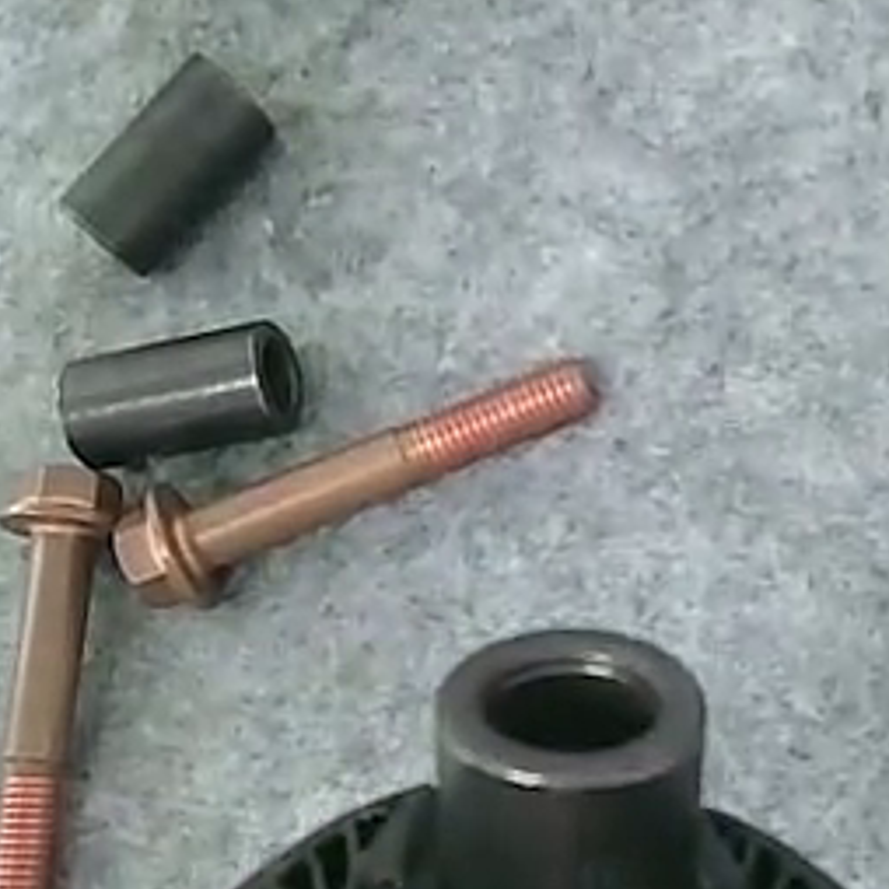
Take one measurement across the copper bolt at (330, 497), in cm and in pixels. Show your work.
True span ≈ 7.2 cm
Endpoints: (121, 563), (582, 419)
Span in pixels = sqrt((582 - 121)^2 + (563 - 419)^2) = 483 px
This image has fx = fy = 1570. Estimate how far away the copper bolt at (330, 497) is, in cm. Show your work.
Distance from the camera = focal length * true span / span in pixels = 1570 * 7.2 / 483 = 23.4 cm
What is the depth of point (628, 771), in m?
0.107
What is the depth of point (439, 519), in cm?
24.4
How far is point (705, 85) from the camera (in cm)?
25.5
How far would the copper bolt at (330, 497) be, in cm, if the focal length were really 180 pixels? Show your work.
Distance from the camera = focal length * true span / span in pixels = 180 * 7.2 / 483 = 2.7 cm
